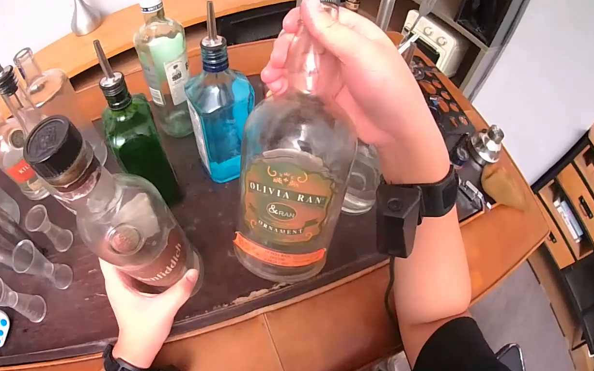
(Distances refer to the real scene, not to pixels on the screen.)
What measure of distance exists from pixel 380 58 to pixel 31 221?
0.46 meters

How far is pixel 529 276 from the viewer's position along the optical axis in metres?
1.23

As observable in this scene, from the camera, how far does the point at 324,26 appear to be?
17.4 centimetres

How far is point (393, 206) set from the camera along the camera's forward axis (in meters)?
0.20

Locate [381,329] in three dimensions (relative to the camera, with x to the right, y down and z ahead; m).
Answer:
(0.122, 0.193, 0.366)

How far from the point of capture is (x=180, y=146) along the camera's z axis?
1.637 feet

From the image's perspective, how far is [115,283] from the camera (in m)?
0.25

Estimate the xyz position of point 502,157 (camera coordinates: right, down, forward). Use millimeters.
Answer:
(485, -73, 574)

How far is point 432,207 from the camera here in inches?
9.14

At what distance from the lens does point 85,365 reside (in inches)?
10.87

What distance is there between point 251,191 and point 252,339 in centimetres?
22.7

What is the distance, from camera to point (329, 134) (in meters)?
0.22

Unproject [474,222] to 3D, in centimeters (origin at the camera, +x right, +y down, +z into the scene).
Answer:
(32.6, 5.9, 47.3)

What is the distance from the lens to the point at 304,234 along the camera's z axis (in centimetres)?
22.5
